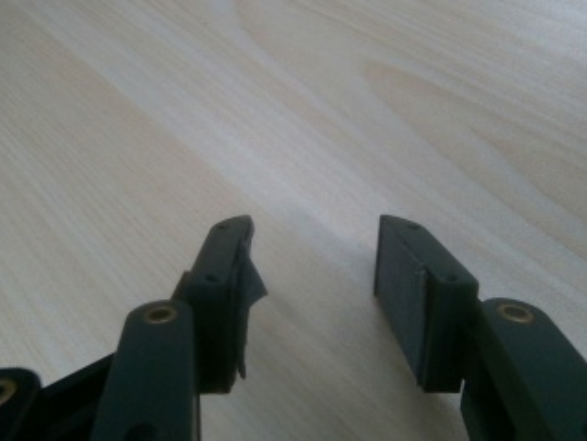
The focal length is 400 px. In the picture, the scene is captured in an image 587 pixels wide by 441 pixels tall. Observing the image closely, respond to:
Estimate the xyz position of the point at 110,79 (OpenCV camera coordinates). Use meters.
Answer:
(-0.078, -0.060, 0.167)

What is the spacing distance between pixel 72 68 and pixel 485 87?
169 millimetres

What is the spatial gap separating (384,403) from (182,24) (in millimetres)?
166

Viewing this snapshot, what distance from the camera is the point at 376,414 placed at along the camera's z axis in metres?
0.104

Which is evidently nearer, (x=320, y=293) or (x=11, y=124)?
(x=320, y=293)

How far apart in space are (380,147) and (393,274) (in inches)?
2.29

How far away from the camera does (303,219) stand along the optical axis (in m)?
0.128

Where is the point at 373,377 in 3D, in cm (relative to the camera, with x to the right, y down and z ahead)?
(2.1, 4.2, 10.7)

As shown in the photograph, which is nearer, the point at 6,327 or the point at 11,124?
the point at 6,327

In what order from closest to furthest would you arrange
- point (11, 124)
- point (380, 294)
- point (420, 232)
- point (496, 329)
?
1. point (496, 329)
2. point (420, 232)
3. point (380, 294)
4. point (11, 124)

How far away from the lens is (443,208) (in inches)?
4.79

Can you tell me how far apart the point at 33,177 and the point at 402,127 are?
5.59 inches

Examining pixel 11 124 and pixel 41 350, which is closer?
pixel 41 350

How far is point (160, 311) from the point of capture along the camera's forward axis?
68 millimetres

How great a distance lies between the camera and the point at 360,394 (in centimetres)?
10.6

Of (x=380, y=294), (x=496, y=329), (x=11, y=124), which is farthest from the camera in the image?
(x=11, y=124)

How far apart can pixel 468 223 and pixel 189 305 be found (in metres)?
0.086

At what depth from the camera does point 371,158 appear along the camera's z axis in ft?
0.432

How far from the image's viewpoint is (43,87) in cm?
17.3

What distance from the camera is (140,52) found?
170 mm

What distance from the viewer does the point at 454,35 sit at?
0.144 metres

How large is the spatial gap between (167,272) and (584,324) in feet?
0.389

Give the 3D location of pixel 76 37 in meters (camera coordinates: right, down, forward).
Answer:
(-0.101, -0.085, 0.181)
